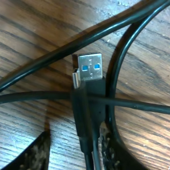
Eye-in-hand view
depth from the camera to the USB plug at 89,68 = 0.079 meters
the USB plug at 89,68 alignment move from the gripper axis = 0.007 meters to the right, then 0.045 meters up
